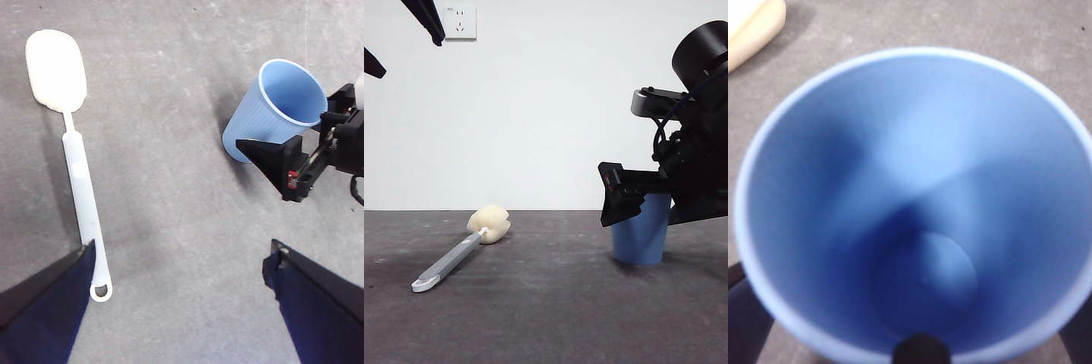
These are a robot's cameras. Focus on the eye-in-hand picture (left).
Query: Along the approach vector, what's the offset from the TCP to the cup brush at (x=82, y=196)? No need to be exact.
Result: About 19 centimeters along the axis.
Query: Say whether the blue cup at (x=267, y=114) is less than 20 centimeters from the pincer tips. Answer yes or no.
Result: No.
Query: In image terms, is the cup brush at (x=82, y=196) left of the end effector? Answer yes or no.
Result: Yes.
